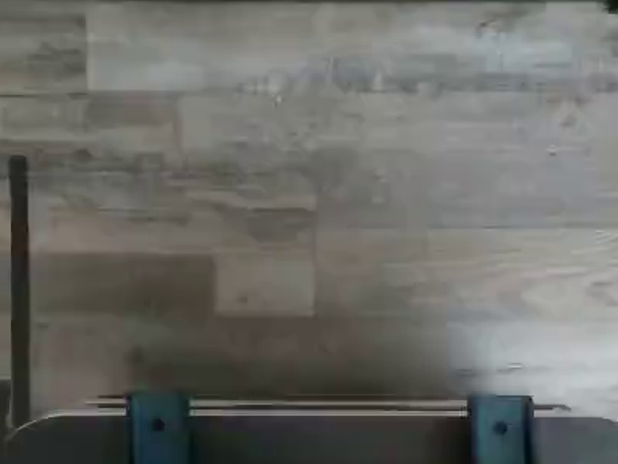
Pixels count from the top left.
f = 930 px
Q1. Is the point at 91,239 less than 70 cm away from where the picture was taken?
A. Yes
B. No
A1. B

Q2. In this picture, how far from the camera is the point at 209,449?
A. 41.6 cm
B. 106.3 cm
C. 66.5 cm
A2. C

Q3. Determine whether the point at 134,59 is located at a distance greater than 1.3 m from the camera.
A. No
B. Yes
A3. A

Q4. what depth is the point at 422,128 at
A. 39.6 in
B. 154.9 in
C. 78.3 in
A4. A

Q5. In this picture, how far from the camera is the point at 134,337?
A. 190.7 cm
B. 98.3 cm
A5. B

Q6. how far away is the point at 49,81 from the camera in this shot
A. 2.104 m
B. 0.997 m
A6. B

